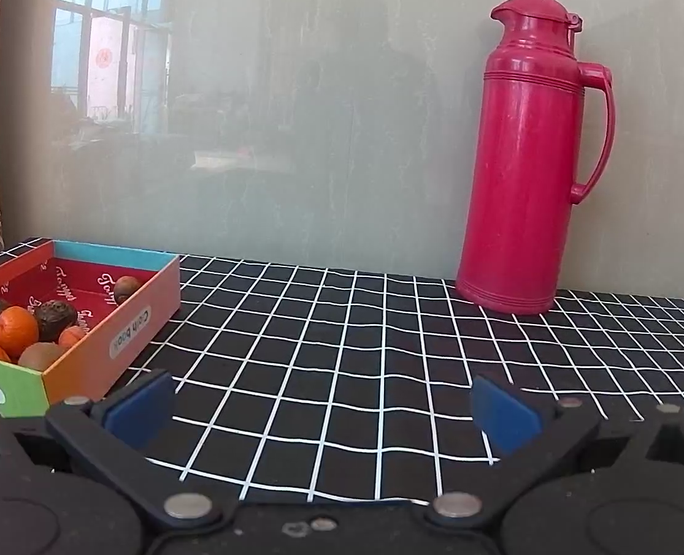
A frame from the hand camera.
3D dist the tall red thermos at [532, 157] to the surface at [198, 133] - 446 millimetres
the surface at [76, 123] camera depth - 610 millimetres
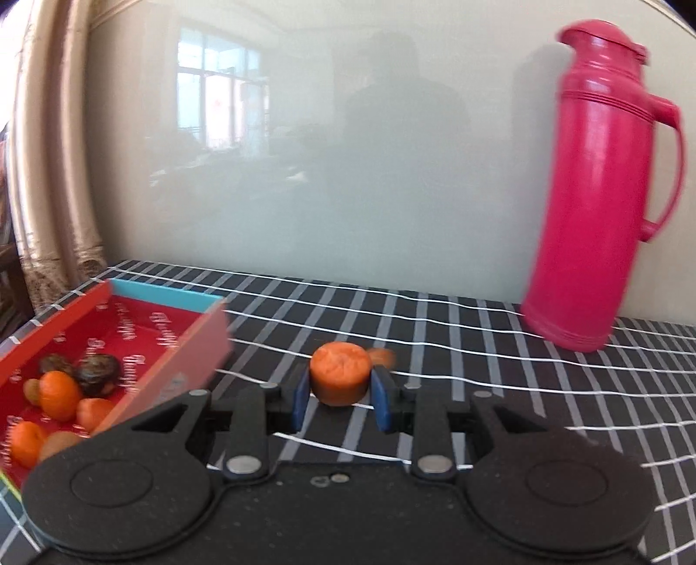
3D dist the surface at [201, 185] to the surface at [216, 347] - 314 millimetres
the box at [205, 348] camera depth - 250 millimetres
